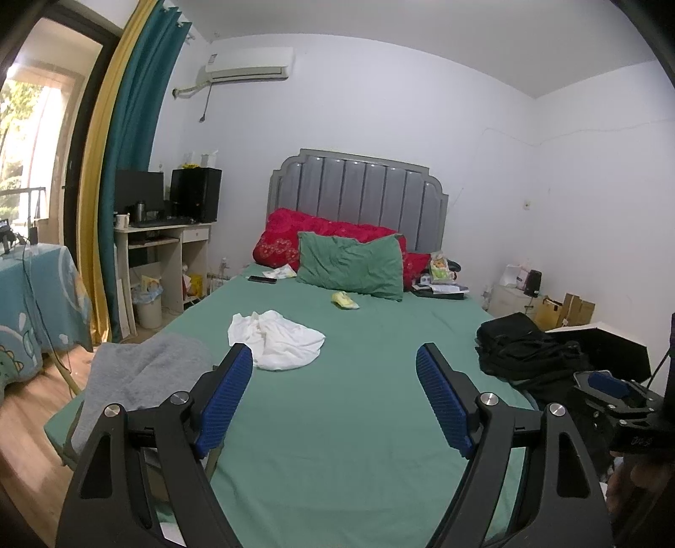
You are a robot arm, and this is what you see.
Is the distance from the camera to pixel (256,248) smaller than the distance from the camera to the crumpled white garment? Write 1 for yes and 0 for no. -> 0
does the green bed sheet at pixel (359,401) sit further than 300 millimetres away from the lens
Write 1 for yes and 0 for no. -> 1
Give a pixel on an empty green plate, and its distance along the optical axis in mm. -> no empty green plate visible
